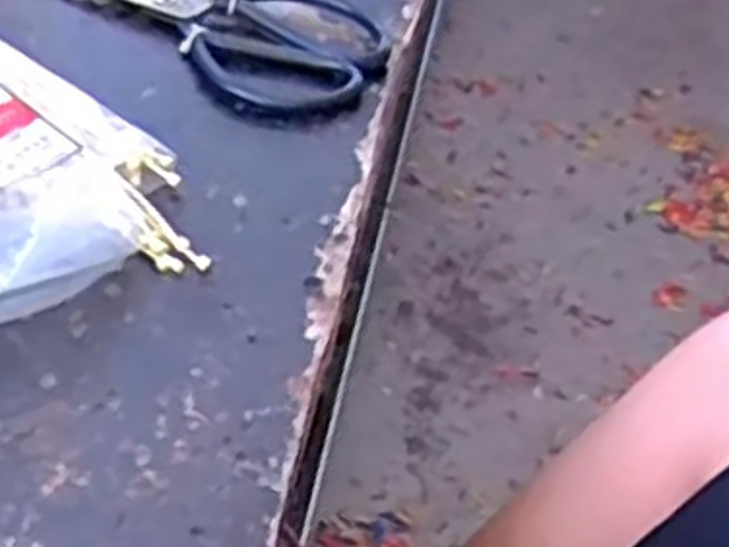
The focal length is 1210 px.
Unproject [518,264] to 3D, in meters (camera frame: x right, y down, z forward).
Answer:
(0.161, -0.010, 1.329)

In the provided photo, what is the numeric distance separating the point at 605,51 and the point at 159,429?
1267 mm

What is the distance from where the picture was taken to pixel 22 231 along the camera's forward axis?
45.8cm

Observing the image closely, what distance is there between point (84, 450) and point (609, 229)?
103.8 centimetres

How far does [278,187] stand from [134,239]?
0.250 ft

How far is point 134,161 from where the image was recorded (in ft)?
1.749

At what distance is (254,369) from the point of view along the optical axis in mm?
470

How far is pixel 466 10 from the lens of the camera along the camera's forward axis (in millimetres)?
1634

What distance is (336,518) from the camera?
107.6 centimetres

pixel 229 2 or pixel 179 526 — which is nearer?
pixel 179 526

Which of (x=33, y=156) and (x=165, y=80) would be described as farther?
(x=165, y=80)

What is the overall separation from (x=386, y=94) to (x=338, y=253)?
0.131 meters

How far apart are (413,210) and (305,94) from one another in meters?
0.768

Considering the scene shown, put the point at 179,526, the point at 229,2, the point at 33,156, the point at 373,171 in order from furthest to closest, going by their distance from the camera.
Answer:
the point at 229,2
the point at 373,171
the point at 33,156
the point at 179,526

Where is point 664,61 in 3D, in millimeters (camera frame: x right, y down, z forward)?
(379, -273, 1618)

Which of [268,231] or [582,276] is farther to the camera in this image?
[582,276]

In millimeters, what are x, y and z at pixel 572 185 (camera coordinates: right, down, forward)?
(234, -102, 1431)

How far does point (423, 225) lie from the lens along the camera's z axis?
4.406 feet

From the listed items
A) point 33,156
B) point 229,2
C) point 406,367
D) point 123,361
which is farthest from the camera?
point 406,367

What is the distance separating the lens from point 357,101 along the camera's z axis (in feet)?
1.973

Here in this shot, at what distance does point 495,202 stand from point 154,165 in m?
0.891

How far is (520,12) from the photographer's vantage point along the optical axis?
166.6 centimetres

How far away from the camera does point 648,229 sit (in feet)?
4.557
